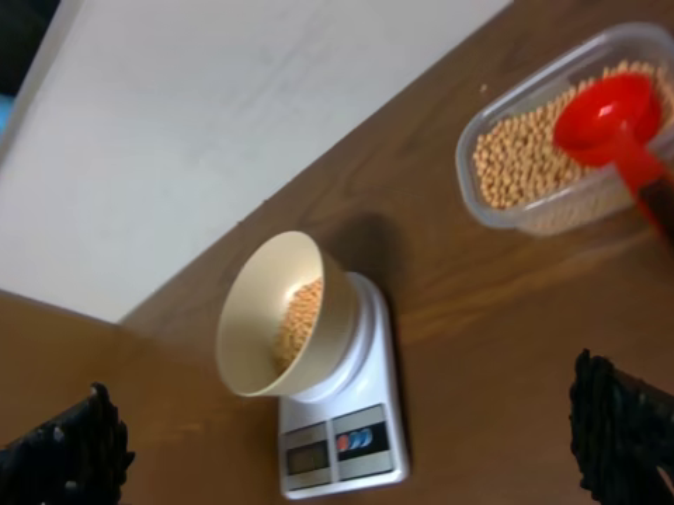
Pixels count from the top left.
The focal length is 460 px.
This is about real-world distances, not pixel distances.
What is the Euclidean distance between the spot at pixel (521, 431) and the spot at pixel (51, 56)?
approximately 0.659 m
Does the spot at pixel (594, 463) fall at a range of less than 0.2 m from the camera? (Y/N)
Y
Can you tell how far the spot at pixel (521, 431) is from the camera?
approximately 0.328 m
